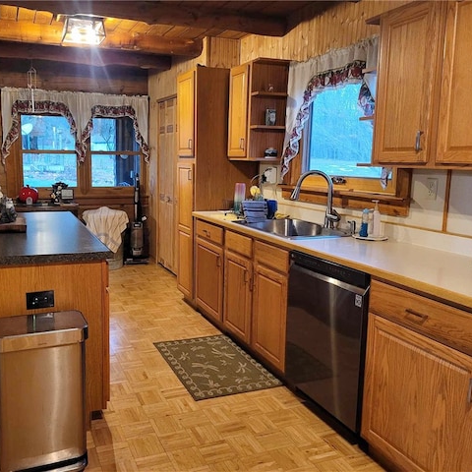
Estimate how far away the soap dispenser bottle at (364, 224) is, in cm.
285.2
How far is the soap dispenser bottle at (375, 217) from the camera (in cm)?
281.8
